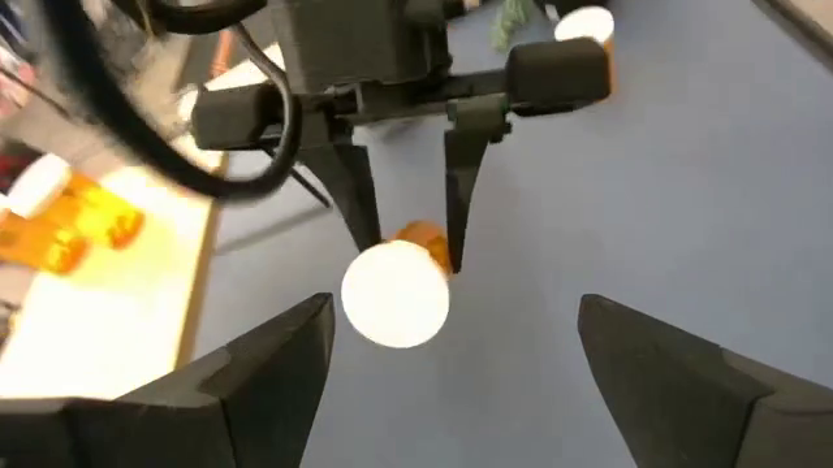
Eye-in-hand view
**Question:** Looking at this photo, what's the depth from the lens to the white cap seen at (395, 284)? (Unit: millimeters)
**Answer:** 174 mm

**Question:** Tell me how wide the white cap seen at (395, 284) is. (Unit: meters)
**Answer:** 0.046 m

